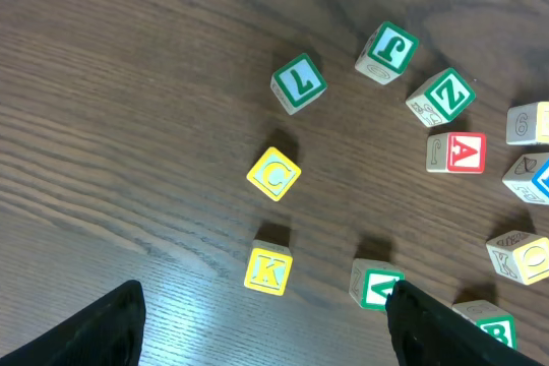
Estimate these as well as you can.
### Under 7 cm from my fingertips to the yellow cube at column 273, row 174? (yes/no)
no

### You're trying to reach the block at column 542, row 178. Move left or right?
right

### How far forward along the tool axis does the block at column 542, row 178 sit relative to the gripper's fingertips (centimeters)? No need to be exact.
15

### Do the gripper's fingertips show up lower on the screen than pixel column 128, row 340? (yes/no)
no

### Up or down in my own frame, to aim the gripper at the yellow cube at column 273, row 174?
down

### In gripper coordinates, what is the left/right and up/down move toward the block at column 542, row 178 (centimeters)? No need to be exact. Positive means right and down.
[21, 3]

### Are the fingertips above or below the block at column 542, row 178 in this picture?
below

